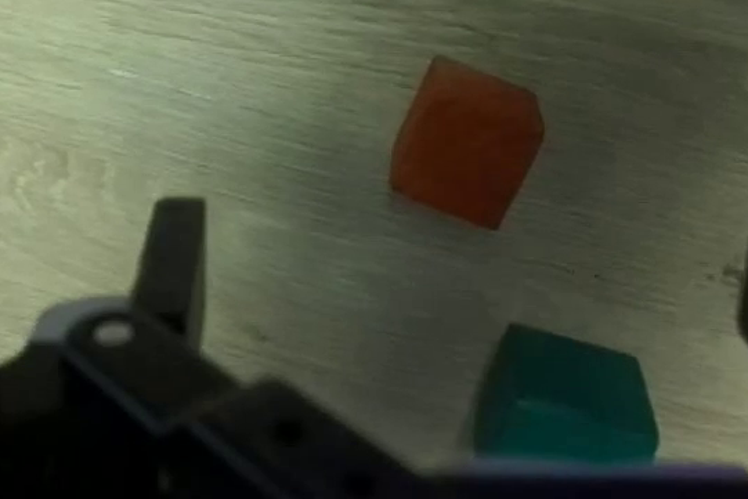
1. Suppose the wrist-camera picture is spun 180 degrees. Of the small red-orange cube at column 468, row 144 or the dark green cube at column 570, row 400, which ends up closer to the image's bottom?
the small red-orange cube
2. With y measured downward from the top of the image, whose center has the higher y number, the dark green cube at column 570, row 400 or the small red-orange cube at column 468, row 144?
the dark green cube
